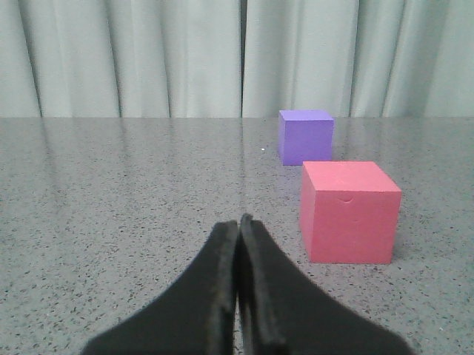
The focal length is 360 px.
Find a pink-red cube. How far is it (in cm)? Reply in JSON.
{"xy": [349, 208], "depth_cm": 25.3}
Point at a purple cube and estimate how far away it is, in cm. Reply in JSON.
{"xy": [305, 136], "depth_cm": 45.0}
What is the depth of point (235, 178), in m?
0.425
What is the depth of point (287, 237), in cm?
30.2
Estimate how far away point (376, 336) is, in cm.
6.1
